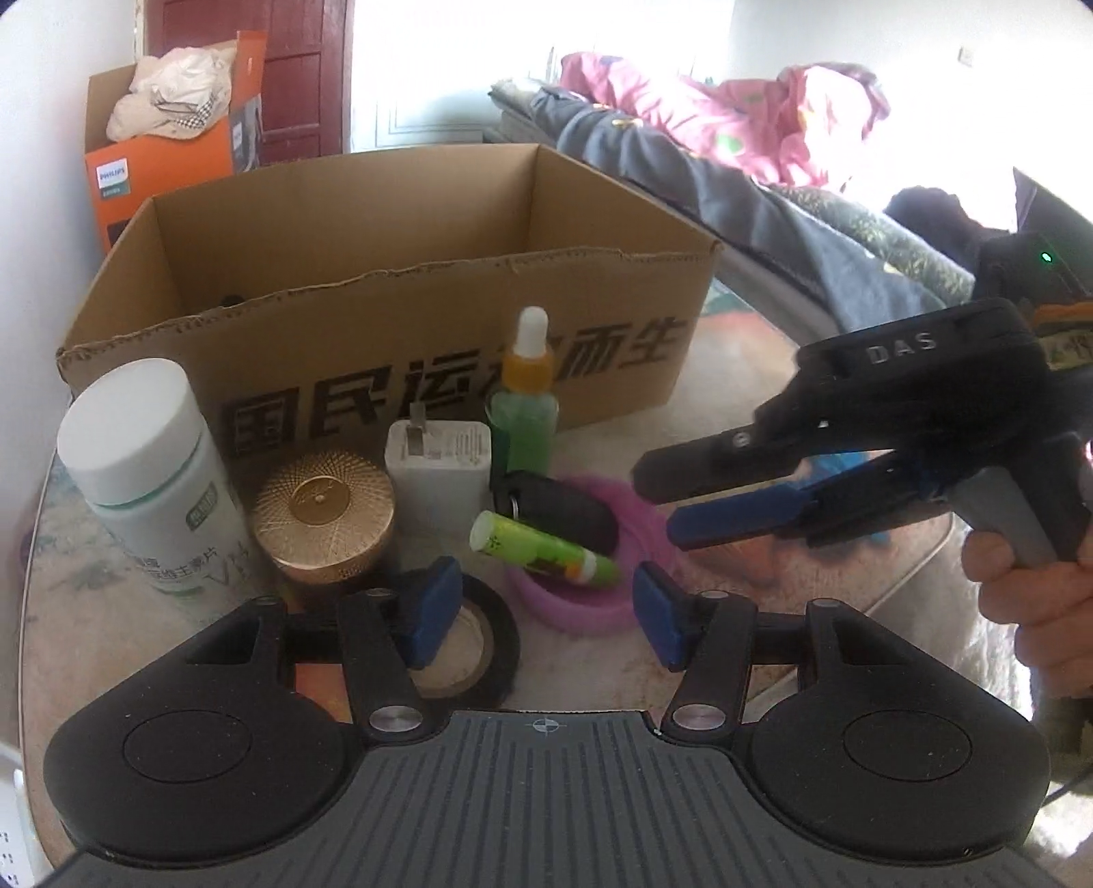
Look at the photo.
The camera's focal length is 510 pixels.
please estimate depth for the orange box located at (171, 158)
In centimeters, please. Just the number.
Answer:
79.9
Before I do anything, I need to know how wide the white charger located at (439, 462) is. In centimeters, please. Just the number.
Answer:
3.9
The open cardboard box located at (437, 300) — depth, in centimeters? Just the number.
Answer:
18.3
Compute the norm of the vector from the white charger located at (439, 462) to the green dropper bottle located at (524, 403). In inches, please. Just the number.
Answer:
1.6
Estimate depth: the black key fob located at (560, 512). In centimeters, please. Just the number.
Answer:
20.4
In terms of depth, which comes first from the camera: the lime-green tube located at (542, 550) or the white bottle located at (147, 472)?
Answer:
white bottle
